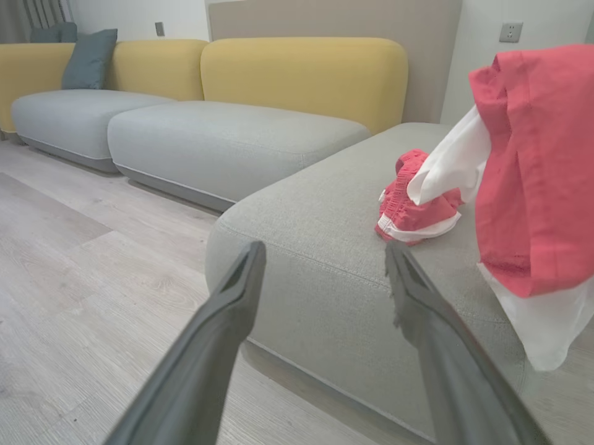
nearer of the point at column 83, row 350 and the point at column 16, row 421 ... The point at column 16, row 421.
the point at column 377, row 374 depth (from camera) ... 18.1 in.
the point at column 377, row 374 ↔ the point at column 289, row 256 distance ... 9.0 in.
